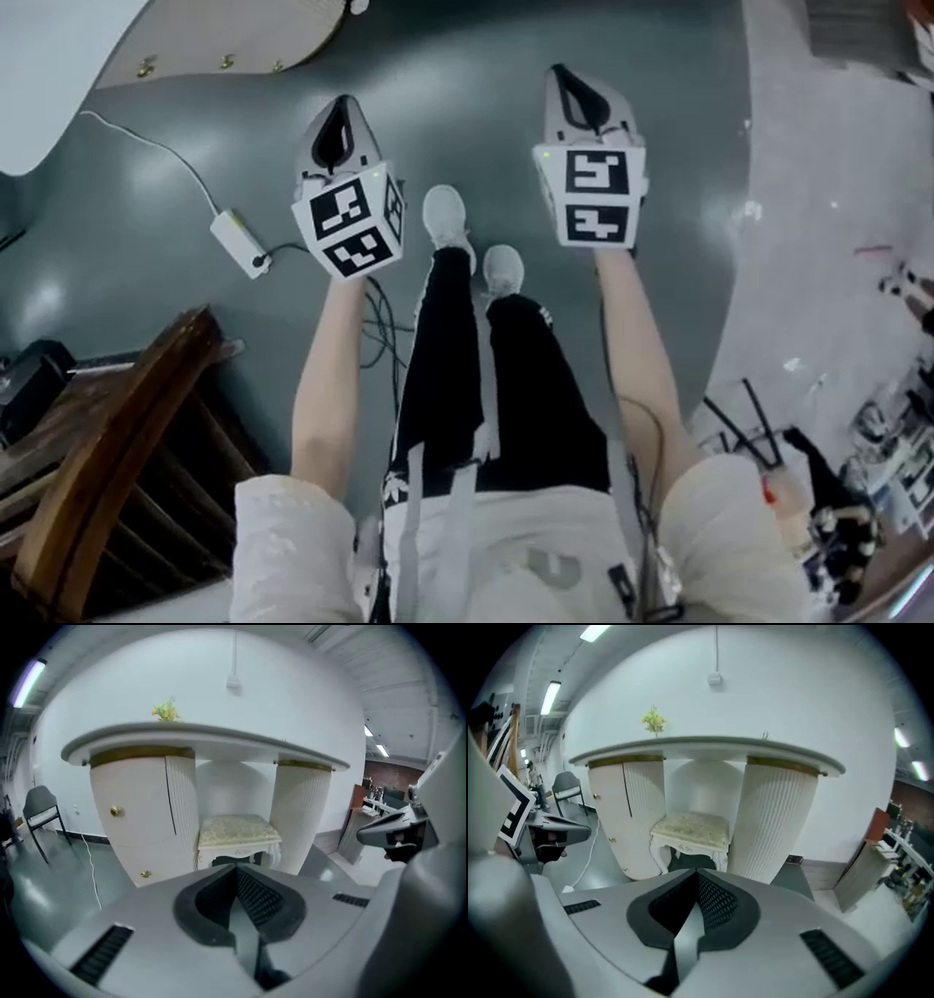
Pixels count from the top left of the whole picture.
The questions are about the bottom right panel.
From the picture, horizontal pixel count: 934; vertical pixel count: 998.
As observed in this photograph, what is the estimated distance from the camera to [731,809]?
955mm

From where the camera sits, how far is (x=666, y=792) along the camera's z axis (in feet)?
3.373

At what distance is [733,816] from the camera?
3.226 feet

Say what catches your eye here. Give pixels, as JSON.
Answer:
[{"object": "stool", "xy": [690, 830]}, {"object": "dressing table", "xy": [708, 747]}]
